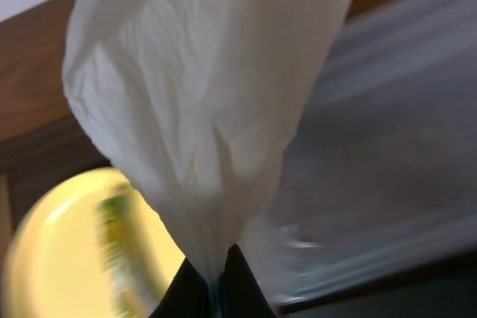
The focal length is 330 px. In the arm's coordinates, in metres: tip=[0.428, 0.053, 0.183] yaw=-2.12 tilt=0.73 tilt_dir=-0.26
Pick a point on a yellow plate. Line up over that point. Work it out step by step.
Yellow plate: pixel (56, 288)
Spot straight below the gripper: (267, 251)
Offset right in the image: about -0.196 m
Offset up in the image: about -0.036 m
Image right, in the arm's axes = (cos(yaw), sin(yaw)) = (cos(-2.12), sin(-2.12)) = (-0.522, -0.853)
Image up, in the arm's axes = (-sin(yaw), cos(yaw)) = (0.853, -0.522)
Move = offset right * image right + offset up * image up = -0.196 * (-0.522, -0.853) + (-0.036) * (0.853, -0.522) = (0.072, 0.186) m
Target = tip + move = (0.428, 0.053) + (0.072, 0.186) = (0.500, 0.239) m
Distance to move = sqrt(0.072^2 + 0.186^2) = 0.199 m
Lined up before moving (within 0.02 m)? 0.199 >= 0.02, so no
